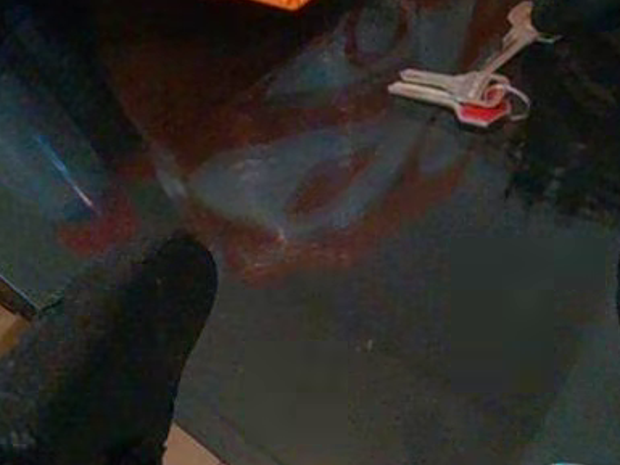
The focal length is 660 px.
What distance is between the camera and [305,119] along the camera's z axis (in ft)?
0.924

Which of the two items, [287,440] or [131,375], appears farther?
[287,440]

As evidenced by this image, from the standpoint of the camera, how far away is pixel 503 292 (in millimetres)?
228

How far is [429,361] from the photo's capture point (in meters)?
0.222

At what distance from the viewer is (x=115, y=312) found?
0.074 meters

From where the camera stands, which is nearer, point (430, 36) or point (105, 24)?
point (430, 36)

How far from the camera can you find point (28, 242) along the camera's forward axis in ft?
0.918

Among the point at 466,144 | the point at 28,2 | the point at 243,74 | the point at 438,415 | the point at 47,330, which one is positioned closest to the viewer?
the point at 47,330

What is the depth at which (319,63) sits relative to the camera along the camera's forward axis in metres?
0.295

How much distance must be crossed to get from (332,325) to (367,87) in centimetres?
10.9

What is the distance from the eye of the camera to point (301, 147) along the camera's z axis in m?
0.275

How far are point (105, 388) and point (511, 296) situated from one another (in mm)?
182

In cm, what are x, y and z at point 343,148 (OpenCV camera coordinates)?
(1.4, -3.4, 27.0)

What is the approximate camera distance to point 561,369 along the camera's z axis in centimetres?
21.3

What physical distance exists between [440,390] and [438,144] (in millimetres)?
99

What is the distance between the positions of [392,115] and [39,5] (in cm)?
20.4

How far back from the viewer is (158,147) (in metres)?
0.291

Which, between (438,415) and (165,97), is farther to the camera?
(165,97)

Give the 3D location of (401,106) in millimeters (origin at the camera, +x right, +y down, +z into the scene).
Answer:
(39, -53, 275)

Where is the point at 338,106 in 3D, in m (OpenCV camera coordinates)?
(0.013, -0.054, 0.281)

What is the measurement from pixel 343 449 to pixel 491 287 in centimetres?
7.5

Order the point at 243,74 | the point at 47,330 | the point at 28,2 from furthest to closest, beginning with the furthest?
1. the point at 28,2
2. the point at 243,74
3. the point at 47,330

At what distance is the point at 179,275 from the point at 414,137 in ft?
0.619
